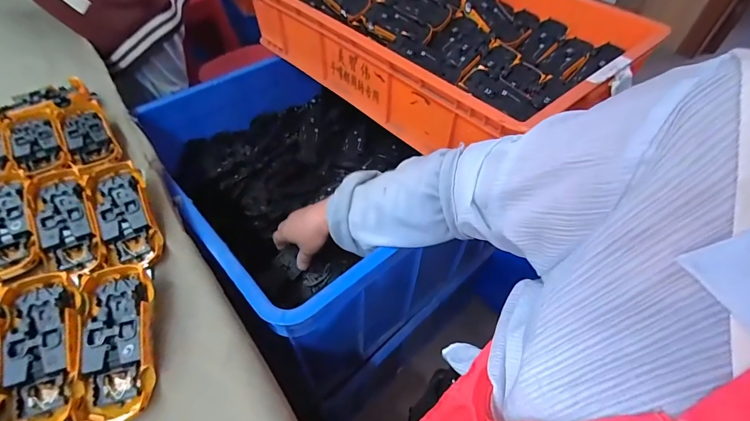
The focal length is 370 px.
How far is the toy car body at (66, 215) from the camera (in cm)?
40.0
